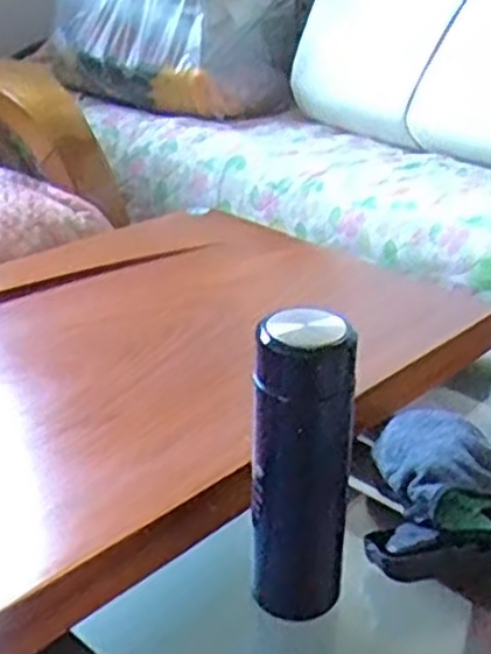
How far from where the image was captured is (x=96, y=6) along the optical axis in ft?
5.58

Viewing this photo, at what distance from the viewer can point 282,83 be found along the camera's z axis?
178.7 centimetres

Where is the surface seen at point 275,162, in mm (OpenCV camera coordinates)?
(55, -301, 1530)

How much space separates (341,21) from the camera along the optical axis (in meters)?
1.58

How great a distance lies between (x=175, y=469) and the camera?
2.170 ft

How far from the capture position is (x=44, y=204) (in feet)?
4.47

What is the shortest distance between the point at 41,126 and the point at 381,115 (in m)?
0.64

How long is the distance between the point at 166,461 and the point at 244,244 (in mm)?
403

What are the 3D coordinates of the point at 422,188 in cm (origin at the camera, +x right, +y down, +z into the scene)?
(29.4, -23.0, 137.8)

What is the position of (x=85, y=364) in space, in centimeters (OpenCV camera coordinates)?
(-14.9, 3.4, 80.2)

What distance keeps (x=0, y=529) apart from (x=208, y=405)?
0.18 m

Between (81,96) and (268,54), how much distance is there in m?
0.41

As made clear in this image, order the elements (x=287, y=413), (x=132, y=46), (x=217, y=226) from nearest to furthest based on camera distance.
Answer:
(x=287, y=413), (x=217, y=226), (x=132, y=46)

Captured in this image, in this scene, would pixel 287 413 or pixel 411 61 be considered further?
pixel 411 61

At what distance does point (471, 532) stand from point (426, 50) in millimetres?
1085

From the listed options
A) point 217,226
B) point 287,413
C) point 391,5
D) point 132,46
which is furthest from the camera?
point 132,46

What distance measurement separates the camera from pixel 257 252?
3.259 ft

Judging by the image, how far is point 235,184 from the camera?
1515 millimetres

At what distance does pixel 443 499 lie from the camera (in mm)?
623

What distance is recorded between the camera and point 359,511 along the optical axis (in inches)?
28.87

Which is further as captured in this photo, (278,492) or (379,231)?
(379,231)

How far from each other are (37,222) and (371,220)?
525mm
